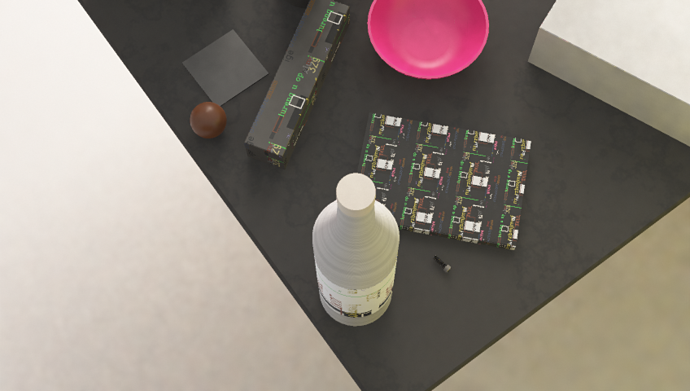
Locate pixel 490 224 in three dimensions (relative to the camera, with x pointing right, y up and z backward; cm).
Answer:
(15.3, -3.0, -105.2)

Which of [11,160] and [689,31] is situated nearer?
[689,31]

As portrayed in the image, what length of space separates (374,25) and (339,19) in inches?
1.62

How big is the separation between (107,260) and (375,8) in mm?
785

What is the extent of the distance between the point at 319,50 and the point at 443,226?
0.235 meters

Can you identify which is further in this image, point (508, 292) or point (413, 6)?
point (413, 6)

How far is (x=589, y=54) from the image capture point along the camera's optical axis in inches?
41.25

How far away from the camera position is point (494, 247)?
105.6 cm

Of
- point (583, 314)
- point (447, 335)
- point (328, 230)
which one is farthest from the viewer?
point (583, 314)

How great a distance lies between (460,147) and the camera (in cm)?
108.2

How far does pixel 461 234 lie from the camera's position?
104.8cm

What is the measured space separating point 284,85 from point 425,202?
19.8 centimetres

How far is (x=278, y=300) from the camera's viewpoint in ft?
5.447

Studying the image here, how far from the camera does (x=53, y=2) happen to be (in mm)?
1857

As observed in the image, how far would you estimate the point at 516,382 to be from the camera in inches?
63.40

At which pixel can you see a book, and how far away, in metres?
(447, 178), 1.070 metres

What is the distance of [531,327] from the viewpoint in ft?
5.383

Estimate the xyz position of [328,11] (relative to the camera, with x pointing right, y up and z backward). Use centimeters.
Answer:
(-1.9, 20.4, -110.8)

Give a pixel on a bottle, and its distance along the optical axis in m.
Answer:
[355,253], 0.828 m
